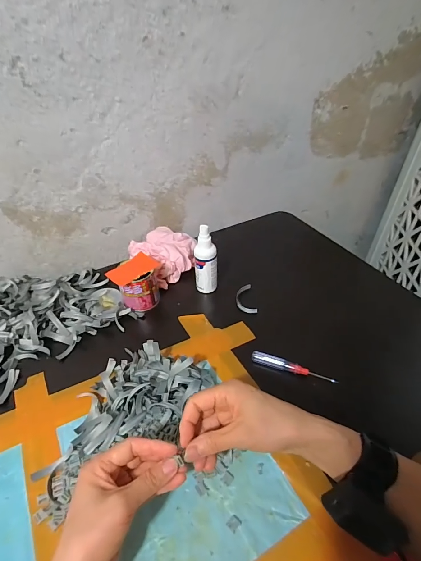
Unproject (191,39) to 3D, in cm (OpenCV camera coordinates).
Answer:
(-3.1, -36.9, 51.4)

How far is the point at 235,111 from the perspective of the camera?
606 mm

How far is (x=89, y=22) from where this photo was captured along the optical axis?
0.443 meters

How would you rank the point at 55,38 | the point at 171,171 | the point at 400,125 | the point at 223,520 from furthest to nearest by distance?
the point at 400,125
the point at 171,171
the point at 55,38
the point at 223,520

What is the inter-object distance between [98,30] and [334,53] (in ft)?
1.488

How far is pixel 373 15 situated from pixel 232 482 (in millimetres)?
846

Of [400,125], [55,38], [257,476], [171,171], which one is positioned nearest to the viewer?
[257,476]

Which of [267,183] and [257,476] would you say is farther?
[267,183]

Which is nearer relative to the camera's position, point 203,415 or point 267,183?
point 203,415

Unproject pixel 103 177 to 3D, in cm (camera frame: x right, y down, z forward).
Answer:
(-18.9, -17.7, 55.5)

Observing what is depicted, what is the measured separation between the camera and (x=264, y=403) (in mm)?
287

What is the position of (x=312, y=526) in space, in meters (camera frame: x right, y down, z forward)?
(0.105, 0.256, 0.293)

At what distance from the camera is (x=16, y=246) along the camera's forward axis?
0.542m

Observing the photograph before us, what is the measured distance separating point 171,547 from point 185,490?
0.171 ft

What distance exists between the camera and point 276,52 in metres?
0.593

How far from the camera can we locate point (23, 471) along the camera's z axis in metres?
0.338

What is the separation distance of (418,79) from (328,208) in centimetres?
34.0

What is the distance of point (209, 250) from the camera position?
51.7 centimetres

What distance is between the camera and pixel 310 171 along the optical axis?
0.794 metres

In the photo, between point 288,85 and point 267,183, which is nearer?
point 288,85

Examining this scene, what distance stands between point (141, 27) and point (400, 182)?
0.723 meters

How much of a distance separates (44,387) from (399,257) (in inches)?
34.64

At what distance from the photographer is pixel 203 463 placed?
0.288 metres
